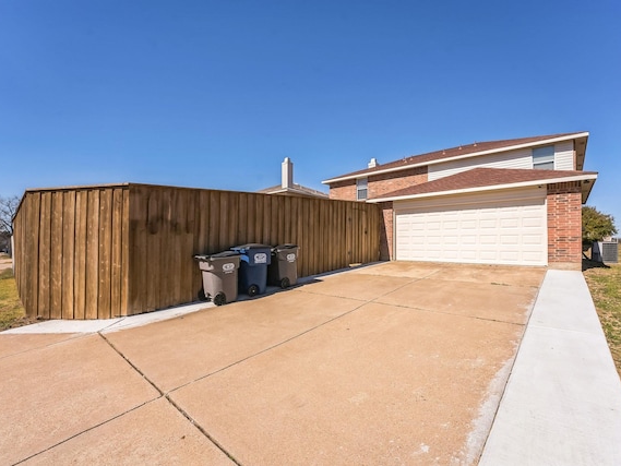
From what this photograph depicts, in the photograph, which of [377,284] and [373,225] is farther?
[373,225]

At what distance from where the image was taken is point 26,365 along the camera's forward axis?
303 cm

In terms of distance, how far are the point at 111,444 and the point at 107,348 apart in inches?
80.1

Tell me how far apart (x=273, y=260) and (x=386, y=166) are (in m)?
14.0

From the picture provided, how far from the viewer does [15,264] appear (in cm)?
872

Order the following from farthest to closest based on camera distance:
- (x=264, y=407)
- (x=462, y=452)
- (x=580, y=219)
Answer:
(x=580, y=219) > (x=264, y=407) > (x=462, y=452)

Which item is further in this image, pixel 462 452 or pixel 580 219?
pixel 580 219

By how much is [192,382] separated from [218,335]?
1245mm

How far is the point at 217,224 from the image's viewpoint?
19.9 ft

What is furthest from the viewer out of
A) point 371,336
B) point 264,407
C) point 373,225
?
point 373,225

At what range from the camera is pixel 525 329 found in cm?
382

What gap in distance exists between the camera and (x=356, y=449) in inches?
69.3

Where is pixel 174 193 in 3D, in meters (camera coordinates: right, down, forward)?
(-2.65, -0.76, 5.38)

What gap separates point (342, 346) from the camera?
11.0ft

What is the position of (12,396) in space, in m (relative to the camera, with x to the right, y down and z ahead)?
(-2.65, 1.45, 2.40)

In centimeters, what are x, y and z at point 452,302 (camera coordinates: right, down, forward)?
(253, 125, 518)

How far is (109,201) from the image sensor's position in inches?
187

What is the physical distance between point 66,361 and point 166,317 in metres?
1.65

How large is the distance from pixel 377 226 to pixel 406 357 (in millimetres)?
9290

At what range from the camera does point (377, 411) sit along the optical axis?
2135 millimetres

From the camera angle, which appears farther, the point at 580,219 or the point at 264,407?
the point at 580,219

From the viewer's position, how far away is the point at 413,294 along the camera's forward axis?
589cm

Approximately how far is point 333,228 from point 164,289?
223 inches
